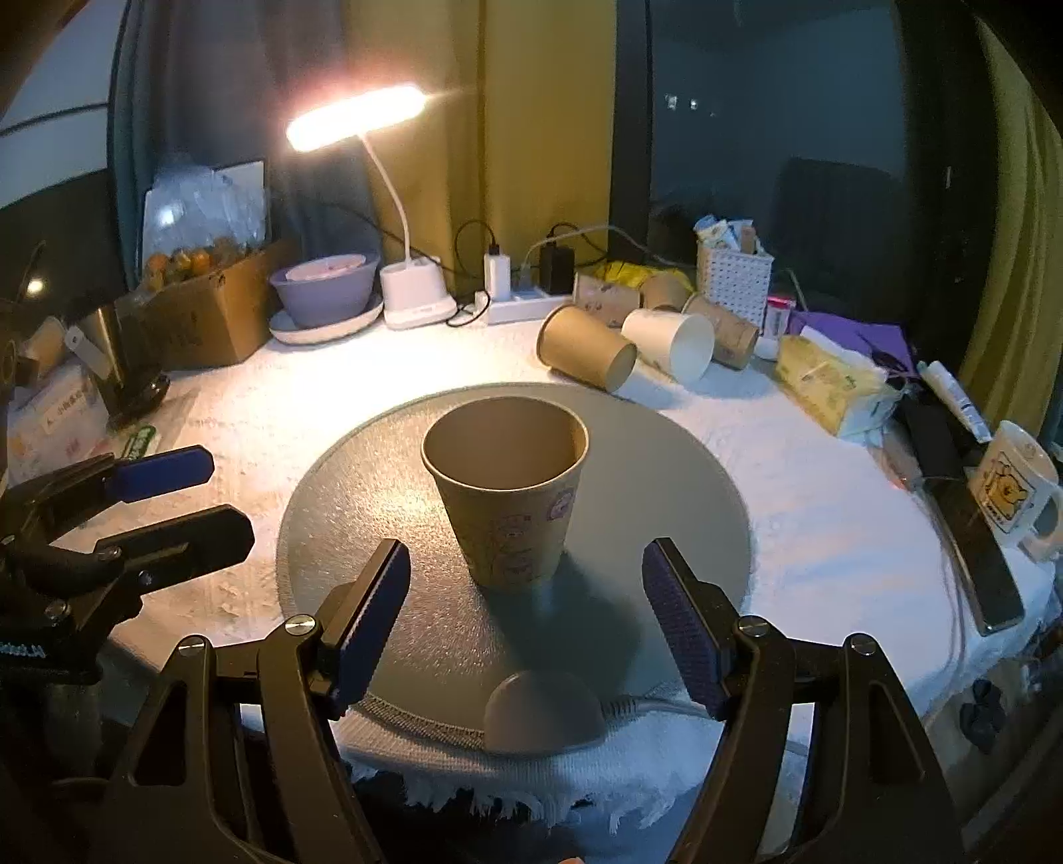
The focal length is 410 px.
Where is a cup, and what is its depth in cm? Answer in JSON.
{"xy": [509, 492], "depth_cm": 14.9}
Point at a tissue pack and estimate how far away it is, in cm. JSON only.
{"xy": [831, 383], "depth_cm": 30.2}
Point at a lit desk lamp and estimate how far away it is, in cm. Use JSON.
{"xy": [416, 296], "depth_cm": 54.5}
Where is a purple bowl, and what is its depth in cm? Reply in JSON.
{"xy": [326, 286], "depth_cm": 45.5}
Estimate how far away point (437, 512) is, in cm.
25.5
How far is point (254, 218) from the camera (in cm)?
45.5
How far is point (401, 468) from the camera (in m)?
0.289
